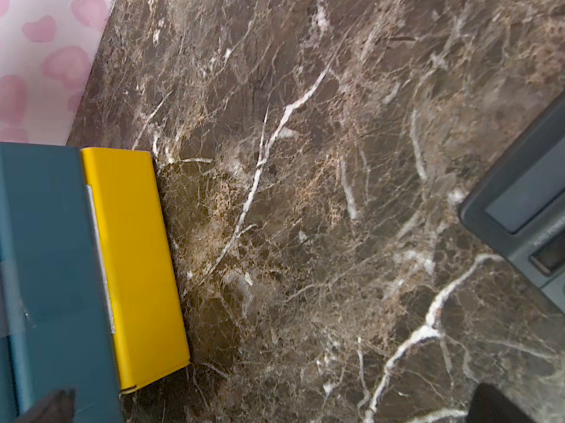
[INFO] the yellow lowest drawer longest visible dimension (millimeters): 203
